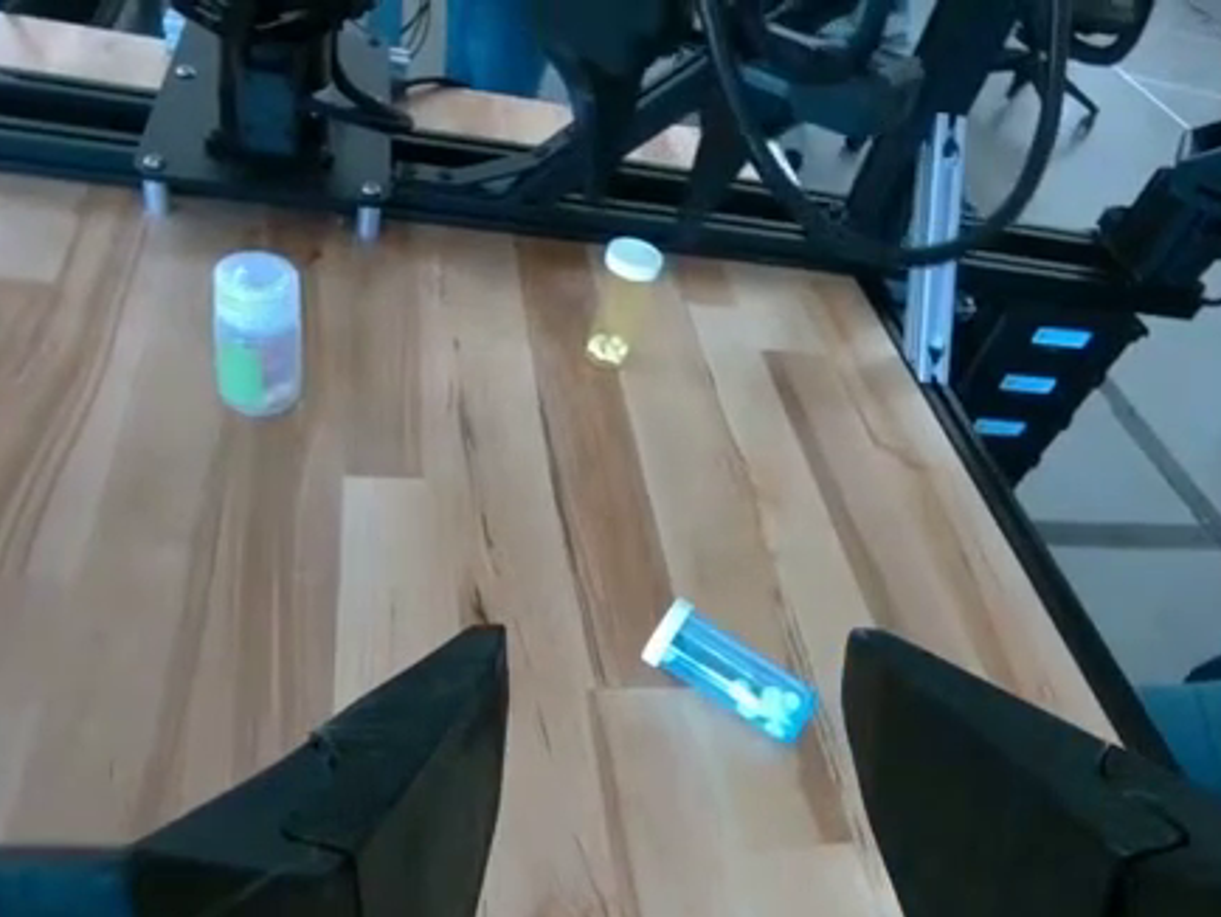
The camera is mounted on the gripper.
Width-wise, the pale blue translucent bottle at (x=257, y=333) comes in at 1.3 in.
The physical length of the pale blue translucent bottle at (x=257, y=333) comes to roughly 2.6 in.
Comparing the pale blue translucent bottle at (x=257, y=333) with the yellow bottle at (x=634, y=257), the object at greater depth is the yellow bottle.
